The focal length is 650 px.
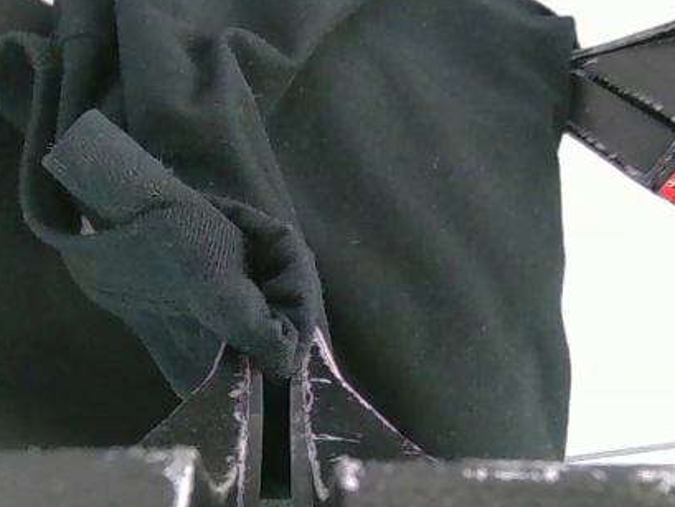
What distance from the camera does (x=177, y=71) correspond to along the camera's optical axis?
0.147 meters

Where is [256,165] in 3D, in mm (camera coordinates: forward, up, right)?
(143, 19, -18)

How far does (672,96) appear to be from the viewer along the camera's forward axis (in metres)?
0.245

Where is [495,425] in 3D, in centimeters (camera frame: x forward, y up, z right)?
(20.0, -5.2, 4.8)

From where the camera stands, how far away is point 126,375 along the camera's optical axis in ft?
0.631

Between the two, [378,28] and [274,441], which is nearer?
[274,441]

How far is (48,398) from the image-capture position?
190 mm

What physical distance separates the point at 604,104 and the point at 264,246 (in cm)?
19.0

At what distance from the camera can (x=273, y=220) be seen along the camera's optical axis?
0.125 metres

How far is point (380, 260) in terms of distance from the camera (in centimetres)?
19.2

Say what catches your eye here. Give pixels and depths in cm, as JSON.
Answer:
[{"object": "black t-shirt", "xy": [413, 192], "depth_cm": 20.6}]

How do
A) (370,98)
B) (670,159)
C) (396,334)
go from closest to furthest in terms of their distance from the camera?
1. (396,334)
2. (370,98)
3. (670,159)

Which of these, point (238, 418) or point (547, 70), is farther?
point (547, 70)

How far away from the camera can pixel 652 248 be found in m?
0.478

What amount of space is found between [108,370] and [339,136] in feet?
0.332

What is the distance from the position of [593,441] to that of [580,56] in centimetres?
52.5

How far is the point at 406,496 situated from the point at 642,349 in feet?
1.913

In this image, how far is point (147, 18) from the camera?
0.502ft
